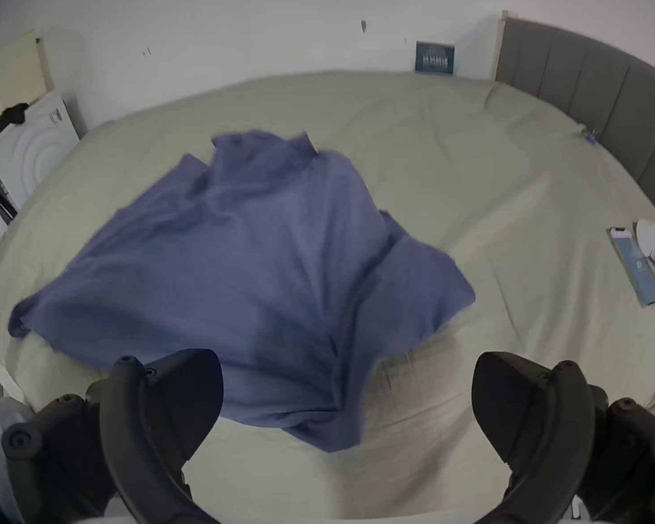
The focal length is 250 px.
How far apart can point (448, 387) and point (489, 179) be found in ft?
0.98

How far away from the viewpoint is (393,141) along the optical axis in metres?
0.39

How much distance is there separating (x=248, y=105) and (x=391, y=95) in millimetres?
403

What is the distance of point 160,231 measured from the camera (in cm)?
27.8

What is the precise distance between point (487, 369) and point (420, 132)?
1.443ft

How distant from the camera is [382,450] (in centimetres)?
15.1

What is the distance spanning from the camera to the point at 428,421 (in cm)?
15.8

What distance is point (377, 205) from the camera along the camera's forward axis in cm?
30.0

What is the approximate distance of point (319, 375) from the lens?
0.18 m

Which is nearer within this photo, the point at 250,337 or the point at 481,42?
the point at 250,337

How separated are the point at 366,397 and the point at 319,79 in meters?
0.96

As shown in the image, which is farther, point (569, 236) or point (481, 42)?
point (481, 42)

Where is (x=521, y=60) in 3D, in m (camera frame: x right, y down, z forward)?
(0.688, -0.707, 0.515)

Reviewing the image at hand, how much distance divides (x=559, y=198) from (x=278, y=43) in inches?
42.38

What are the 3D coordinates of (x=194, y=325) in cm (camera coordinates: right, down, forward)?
(-12.1, 6.0, 21.0)

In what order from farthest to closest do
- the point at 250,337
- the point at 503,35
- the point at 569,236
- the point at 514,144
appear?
1. the point at 503,35
2. the point at 514,144
3. the point at 569,236
4. the point at 250,337

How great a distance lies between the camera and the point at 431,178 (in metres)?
0.32

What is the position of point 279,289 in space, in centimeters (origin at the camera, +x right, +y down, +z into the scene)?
(-4.3, 2.5, 22.2)

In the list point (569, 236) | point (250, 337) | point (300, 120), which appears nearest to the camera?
point (250, 337)

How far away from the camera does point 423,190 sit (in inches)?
12.17

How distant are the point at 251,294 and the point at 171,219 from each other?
16.5 cm

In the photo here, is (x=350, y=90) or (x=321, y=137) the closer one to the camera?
(x=321, y=137)

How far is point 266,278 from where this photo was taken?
22.8cm
